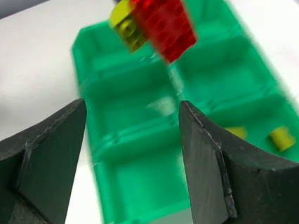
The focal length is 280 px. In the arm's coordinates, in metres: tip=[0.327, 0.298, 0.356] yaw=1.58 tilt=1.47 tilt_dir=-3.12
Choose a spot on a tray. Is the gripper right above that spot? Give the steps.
Tray: at (142, 222)
Where the gripper would land: (168, 204)
Gap right in the image ≈ -0.030 m
Gap up in the image ≈ -0.032 m
Image right, in the arm's axes = (cos(yaw), sin(yaw)) = (cos(1.58), sin(1.58)) = (-0.009, 1.000)
Image up, in the arm's axes = (-sin(yaw), cos(yaw)) = (-1.000, -0.009)
Move = gap right × image right + gap up × image up = -0.030 × (-0.009, 1.000) + (-0.032) × (-1.000, -0.009) = (0.032, -0.030) m
Target = tip + move = (0.327, 0.298) + (0.032, -0.030) = (0.359, 0.268) m
Length of the move = √(0.032² + (-0.030)²) = 0.044 m
Lined up (within 0.02 m)? 0.044 ≥ 0.02, so no
